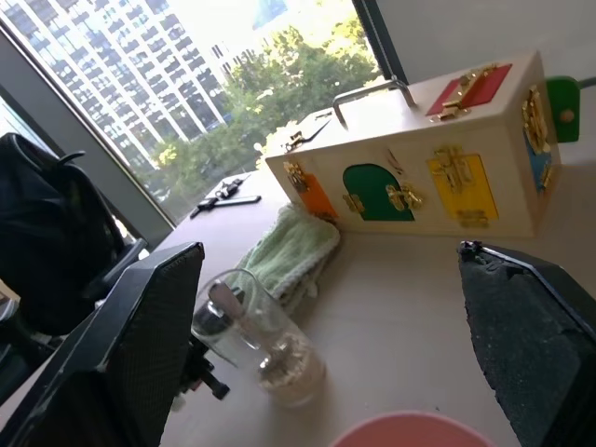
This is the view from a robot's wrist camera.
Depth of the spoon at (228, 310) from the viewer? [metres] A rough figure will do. 0.30 m or so.
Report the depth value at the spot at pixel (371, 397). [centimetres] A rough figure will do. Its depth is about 29 cm.
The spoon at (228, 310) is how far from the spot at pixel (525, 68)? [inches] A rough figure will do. They're about 12 in apart.
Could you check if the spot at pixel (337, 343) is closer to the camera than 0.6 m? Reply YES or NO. YES
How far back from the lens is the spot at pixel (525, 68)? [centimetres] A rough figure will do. 28 cm.
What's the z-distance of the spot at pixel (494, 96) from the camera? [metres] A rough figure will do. Close to 0.27 m.
